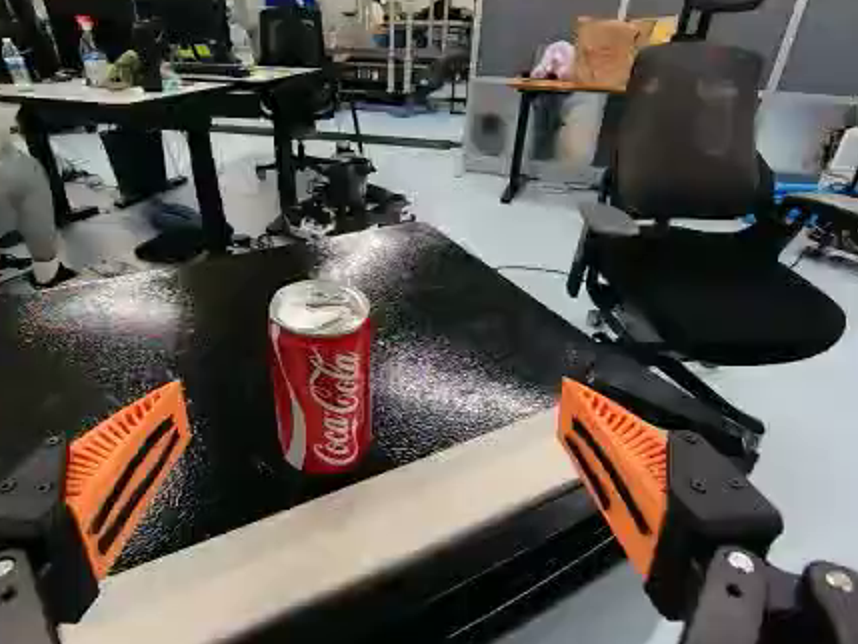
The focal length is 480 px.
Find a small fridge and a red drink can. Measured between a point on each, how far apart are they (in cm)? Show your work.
Small fridge: at (115, 361), depth ≈ 37.4 cm
Red drink can: at (323, 379), depth ≈ 25.5 cm
Difference across the image ≈ 17.6 cm
Depth difference = 37.4 - 25.5 = 11.9 cm
Distance = √(difference across the image² + depth difference²) = √(17.6² + 11.9²) = 21.2 cm
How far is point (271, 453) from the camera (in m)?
0.30
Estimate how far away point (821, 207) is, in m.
1.21
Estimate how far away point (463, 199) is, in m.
3.17
